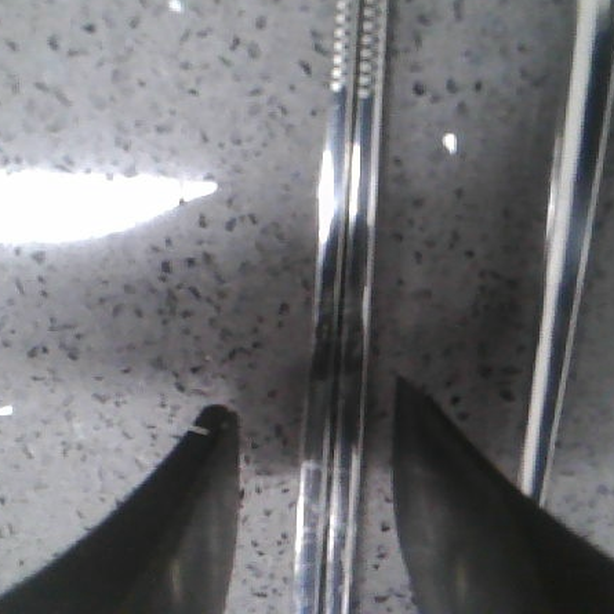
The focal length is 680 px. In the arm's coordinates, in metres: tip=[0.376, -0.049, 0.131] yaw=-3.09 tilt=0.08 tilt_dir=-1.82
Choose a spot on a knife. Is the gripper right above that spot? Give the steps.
Knife: pixel (570, 200)
Spot straight below the gripper: (322, 411)
Gap right in the picture ~ 0.044 m
Gap up in the picture ~ 0.040 m
Picture right, in the arm's axes = (cos(yaw), sin(yaw)) = (cos(-3.09), sin(-3.09)) = (-0.999, -0.052)
Picture up, in the arm's axes = (-sin(yaw), cos(yaw)) = (0.052, -0.999)
Move = gap right * picture right + gap up * picture up = 0.044 * (-0.999, -0.052) + 0.040 * (0.052, -0.999) = (-0.042, -0.042) m
Goal = tip + move = (0.376, -0.049) + (-0.042, -0.042) = (0.334, -0.091) m
Length of the move = sqrt((-0.042)**2 + (-0.042)**2) = 0.059 m
Lined up (within 0.02 m)? 0.059 >= 0.02, so no
